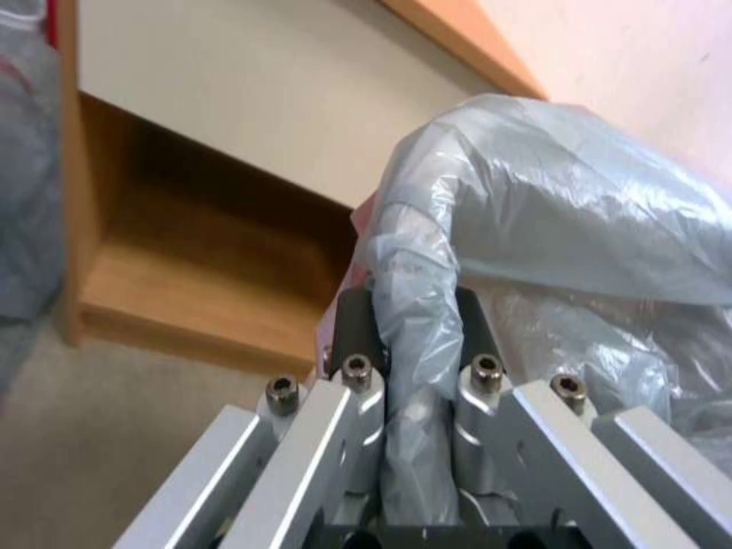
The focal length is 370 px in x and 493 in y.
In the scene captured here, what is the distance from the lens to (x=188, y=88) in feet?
0.973

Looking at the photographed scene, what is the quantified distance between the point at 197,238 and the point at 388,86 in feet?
1.173

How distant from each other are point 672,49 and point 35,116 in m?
1.003

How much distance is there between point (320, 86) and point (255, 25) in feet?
0.193

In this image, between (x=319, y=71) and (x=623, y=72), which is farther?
(x=623, y=72)

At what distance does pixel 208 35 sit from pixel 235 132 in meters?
0.061

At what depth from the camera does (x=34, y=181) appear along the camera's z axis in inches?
17.95

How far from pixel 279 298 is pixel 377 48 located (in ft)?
1.122

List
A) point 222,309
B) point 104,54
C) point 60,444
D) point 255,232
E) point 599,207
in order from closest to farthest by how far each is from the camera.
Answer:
1. point 599,207
2. point 104,54
3. point 60,444
4. point 222,309
5. point 255,232

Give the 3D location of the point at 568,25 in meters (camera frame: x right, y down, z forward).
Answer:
(0.350, -0.324, 0.652)

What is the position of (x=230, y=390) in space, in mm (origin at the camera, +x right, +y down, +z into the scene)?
(-188, 120, 517)

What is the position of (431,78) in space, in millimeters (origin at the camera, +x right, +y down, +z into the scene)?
(54, -123, 316)

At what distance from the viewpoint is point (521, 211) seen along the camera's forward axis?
0.146 m

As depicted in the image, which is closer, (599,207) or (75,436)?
(599,207)

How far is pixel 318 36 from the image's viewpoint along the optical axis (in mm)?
287

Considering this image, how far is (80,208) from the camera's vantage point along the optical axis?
354 millimetres

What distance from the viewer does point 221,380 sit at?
0.517 metres

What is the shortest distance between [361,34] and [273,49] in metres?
0.068

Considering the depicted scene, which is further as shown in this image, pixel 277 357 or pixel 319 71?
pixel 277 357

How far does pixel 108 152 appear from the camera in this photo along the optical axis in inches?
15.88

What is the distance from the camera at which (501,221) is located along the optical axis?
0.148 meters

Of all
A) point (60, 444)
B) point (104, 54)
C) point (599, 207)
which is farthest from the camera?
point (60, 444)

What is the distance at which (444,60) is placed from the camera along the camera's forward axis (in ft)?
1.006
